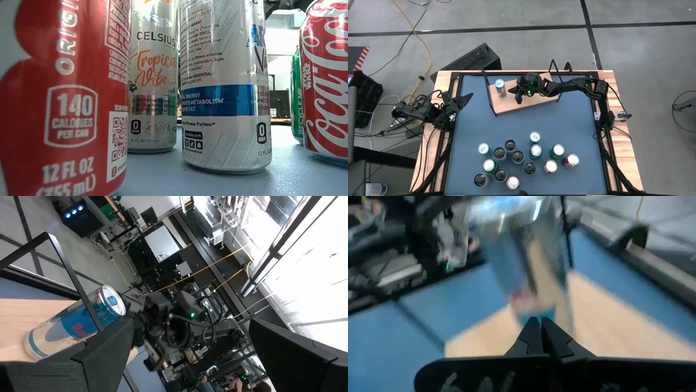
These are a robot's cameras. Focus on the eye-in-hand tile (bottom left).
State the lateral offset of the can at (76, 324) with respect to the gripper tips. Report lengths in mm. left 144 mm
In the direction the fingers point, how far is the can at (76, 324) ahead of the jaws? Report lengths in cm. around 11.0 cm
